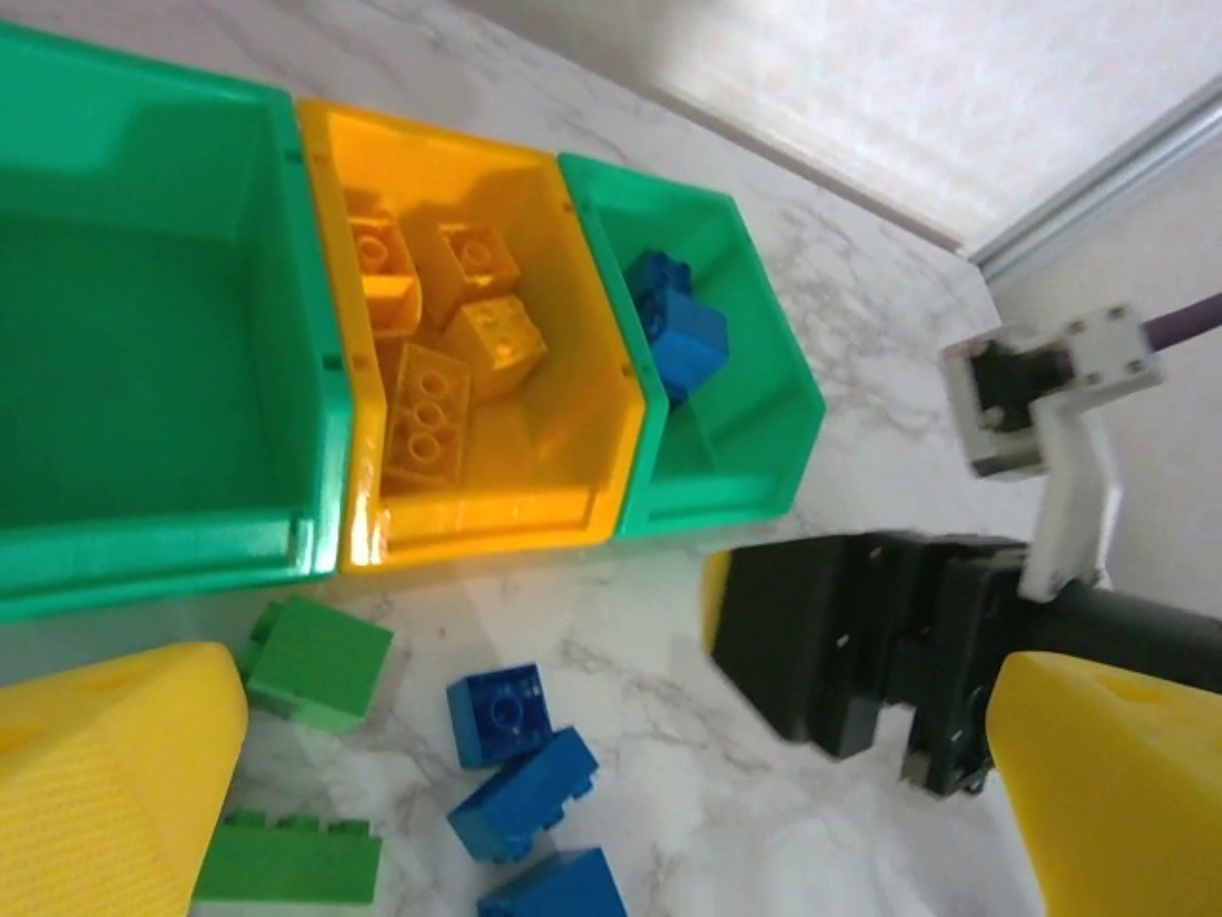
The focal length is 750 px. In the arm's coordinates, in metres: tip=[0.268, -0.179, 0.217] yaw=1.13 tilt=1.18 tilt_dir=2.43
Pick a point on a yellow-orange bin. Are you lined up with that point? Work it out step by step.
Yellow-orange bin: pixel (487, 522)
Where the gripper would land if lowered vertically: (291, 822)
Offset right in the picture: about 0.046 m
Offset up in the picture: about 0.109 m
Picture right, in the arm's axes = (cos(yaw), sin(yaw)) = (cos(1.13), sin(1.13)) = (0.427, 0.904)
Picture up, in the arm's axes = (-sin(yaw), cos(yaw)) = (-0.904, 0.427)
Move = offset right * picture right + offset up * picture up = 0.046 * (0.427, 0.904) + 0.109 * (-0.904, 0.427) = (-0.079, 0.088) m
Target = tip + move = (0.268, -0.179) + (-0.079, 0.088) = (0.189, -0.091) m
Distance to move = sqrt((-0.079)^2 + 0.088^2) = 0.118 m
Lined up (within 0.02 m)? 0.118 >= 0.02, so no
